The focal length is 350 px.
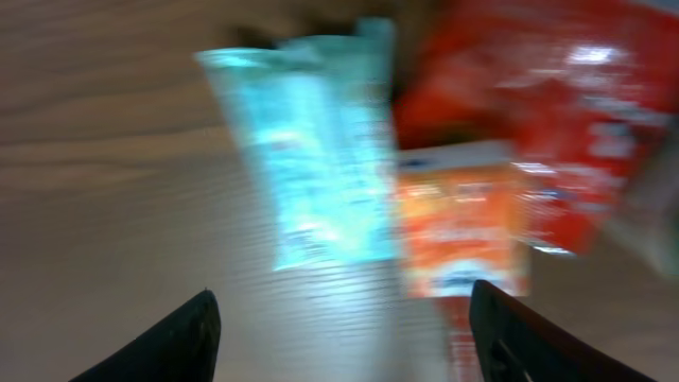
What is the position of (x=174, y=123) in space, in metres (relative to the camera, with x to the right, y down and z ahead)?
(-0.090, -0.036, 0.190)

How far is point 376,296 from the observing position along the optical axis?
222mm

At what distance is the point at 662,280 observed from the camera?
0.204 metres

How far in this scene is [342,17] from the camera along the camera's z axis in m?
0.164

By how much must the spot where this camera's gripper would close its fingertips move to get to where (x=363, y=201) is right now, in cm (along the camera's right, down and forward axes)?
(1.3, -2.9, 7.4)

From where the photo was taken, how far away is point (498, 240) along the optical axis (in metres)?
0.144

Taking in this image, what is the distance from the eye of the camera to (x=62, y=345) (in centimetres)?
26.0

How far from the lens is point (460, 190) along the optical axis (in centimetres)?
13.8

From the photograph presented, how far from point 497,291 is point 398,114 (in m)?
0.098

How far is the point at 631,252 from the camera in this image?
19.7 centimetres

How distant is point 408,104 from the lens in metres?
0.155

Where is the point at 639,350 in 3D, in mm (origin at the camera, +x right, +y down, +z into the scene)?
(199, 106, 224)

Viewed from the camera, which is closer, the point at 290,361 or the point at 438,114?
the point at 438,114

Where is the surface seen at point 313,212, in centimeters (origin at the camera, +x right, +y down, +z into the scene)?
(-1.1, 1.2, 17.3)

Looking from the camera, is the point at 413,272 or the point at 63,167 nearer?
the point at 413,272

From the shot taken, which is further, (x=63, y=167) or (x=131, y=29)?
(x=63, y=167)

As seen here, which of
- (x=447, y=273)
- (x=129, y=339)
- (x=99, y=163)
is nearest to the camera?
(x=447, y=273)

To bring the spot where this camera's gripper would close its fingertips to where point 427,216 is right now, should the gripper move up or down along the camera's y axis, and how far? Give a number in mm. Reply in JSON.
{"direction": "up", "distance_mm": 23}

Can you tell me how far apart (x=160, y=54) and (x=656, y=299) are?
0.319 metres

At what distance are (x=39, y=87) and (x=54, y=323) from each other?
17.4 cm

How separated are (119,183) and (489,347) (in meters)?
0.212

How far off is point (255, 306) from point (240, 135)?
117mm

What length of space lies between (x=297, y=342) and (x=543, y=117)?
204mm

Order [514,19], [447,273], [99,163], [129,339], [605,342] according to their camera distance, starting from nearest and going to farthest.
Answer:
[514,19] → [447,273] → [99,163] → [605,342] → [129,339]

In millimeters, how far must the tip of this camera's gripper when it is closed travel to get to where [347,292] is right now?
132

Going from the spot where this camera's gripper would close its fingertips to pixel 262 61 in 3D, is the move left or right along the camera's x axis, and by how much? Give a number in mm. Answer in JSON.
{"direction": "left", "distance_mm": 34}

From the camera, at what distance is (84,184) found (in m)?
0.208
